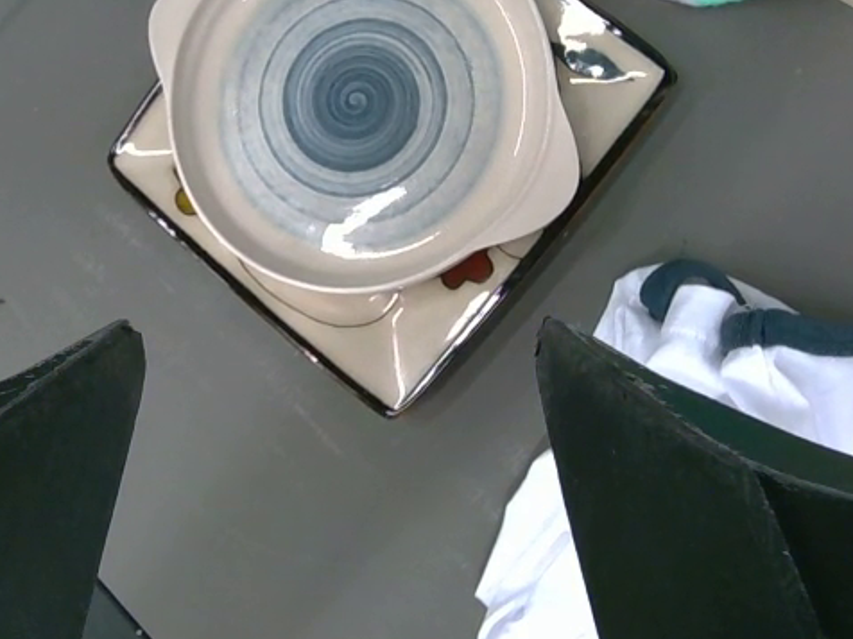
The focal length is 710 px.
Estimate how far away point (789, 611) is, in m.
0.07
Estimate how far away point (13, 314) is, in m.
0.41
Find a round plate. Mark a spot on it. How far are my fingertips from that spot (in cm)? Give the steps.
Where the fingertips would meet: pixel (339, 337), depth ≈ 14.9 cm
Round plate: pixel (362, 97), depth ≈ 34.1 cm
Forward = object depth - fingertip depth = 34.1 - 14.9 = 19.2 cm
Right of the fingertips ≈ 0.7 cm
Down from the fingertips ≈ -9.0 cm
Total distance = √(forward² + right² + down²) = √(19.2² + 0.7² + (-9.0)²) = 21.2 cm
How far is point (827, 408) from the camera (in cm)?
25.4
